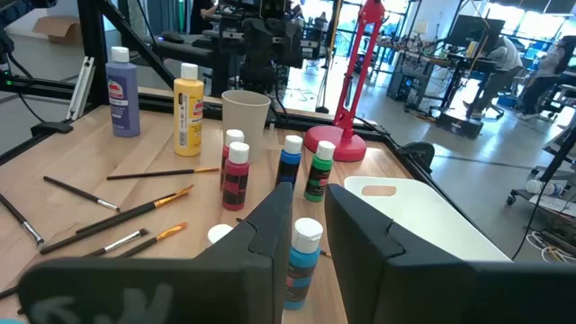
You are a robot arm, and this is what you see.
Question: How far does the yellow bottle at [189, 86] lie from the point of view of this shot (meters)? No need to be exact.
Answer: The camera sees the yellow bottle at [189, 86] at a depth of 0.48 m.

Question: How far does the white cap at [307, 235] lie from the point of view of this shot (meters)? No need to be exact.
Answer: The camera sees the white cap at [307, 235] at a depth of 0.26 m.

Question: How far does the blue bottle at [121, 68] lie from the point of view of this shot (meters)? No need to be exact.
Answer: The camera sees the blue bottle at [121, 68] at a depth of 0.51 m.

